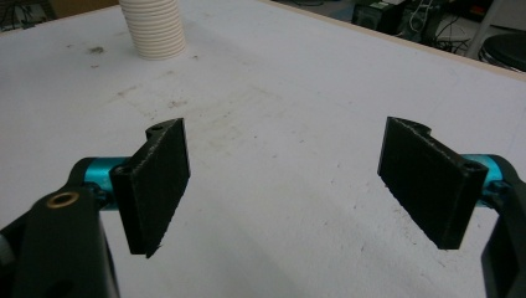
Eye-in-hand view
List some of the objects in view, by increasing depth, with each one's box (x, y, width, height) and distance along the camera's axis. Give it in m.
- white paper cup stack: [119, 0, 66, 60]; 0.356 m
- black stool: [479, 34, 47, 39]; 0.856 m

